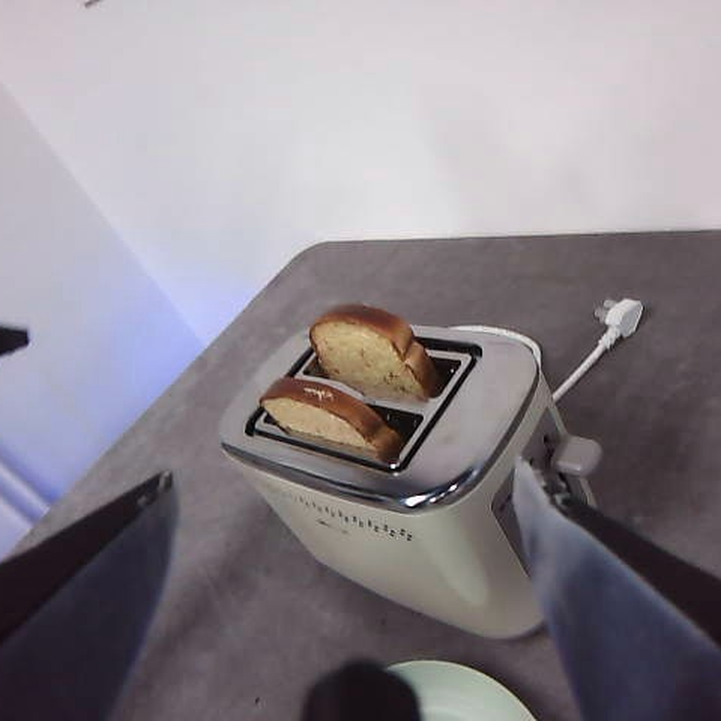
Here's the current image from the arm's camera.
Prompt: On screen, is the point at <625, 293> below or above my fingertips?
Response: Above.

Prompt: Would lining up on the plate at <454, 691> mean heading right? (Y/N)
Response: Y.

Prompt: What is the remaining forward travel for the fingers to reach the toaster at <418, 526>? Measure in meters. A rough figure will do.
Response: 0.24

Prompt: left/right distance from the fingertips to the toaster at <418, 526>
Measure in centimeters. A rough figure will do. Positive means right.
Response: 4

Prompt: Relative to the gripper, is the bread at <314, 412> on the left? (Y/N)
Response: Y.

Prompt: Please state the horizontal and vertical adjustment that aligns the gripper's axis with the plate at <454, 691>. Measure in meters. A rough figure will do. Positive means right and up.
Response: [0.07, -0.32]

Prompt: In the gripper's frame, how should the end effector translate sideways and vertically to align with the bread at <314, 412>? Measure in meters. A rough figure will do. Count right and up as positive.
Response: [-0.02, -0.13]

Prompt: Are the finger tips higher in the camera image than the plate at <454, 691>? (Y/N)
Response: Y.

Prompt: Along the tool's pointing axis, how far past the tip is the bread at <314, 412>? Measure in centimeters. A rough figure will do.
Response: 30

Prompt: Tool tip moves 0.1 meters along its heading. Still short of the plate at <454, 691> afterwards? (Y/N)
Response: Y.

